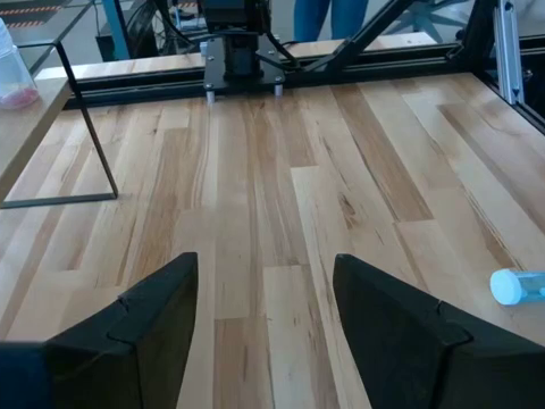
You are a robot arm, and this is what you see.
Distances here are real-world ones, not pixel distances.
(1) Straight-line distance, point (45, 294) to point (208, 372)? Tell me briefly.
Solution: I get 0.172m.
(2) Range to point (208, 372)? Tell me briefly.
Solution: That's 0.269m.
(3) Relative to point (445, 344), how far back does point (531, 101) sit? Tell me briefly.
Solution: Roughly 0.572m.
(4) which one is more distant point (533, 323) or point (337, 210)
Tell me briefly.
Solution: Point (337, 210) is farther.
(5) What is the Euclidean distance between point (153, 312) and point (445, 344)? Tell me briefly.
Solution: Straight line: 0.051m.
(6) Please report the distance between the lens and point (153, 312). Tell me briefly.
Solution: I'd say 0.066m.
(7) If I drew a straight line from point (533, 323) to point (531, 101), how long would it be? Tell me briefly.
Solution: 0.481m
